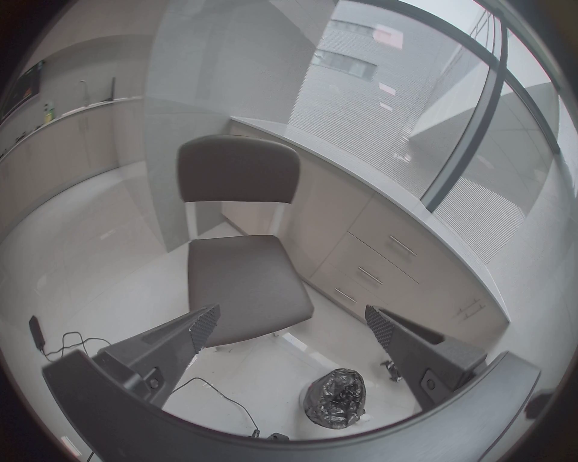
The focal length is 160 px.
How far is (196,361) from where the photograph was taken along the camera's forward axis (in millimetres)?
527

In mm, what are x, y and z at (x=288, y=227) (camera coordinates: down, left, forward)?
(-17, 5, 863)

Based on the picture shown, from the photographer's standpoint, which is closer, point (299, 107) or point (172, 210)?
point (172, 210)

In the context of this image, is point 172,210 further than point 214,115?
Yes

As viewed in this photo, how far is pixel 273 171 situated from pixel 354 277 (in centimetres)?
67.0

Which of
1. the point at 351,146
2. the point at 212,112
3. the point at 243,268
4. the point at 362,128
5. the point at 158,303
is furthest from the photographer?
the point at 351,146

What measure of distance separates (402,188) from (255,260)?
964 mm

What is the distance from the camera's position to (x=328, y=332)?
86.3cm

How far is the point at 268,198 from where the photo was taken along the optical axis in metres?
0.54

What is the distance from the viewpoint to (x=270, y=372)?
60.7cm

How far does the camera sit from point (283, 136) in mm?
624

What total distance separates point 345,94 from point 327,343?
63.57 inches

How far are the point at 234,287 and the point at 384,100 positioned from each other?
1293mm

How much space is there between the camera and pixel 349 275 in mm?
792

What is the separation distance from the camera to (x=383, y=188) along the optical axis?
0.55m

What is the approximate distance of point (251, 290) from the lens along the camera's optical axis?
0.46 m

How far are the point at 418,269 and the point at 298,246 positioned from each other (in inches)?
24.74

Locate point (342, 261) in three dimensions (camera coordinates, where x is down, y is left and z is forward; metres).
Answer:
(0.159, -0.273, 0.779)

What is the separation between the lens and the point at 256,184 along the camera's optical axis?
477 mm

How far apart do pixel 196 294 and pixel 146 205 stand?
707 millimetres

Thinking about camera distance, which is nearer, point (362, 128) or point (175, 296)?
point (175, 296)

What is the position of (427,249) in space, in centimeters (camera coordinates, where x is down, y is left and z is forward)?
(7.9, -57.5, 51.9)

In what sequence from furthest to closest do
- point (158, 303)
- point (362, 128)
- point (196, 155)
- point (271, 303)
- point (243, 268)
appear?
point (362, 128)
point (158, 303)
point (243, 268)
point (271, 303)
point (196, 155)
